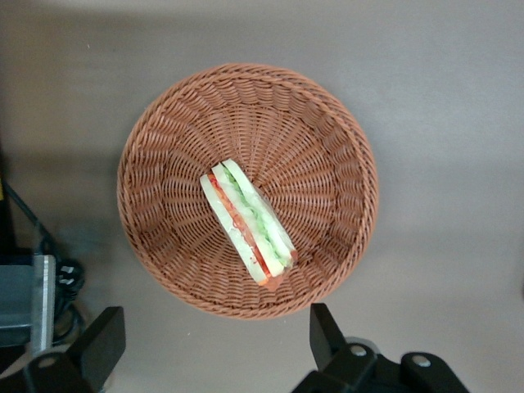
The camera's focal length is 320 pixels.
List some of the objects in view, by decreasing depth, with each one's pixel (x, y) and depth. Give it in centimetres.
1. brown wicker basket: [297, 143]; 38.0 cm
2. wrapped sandwich: [264, 246]; 30.5 cm

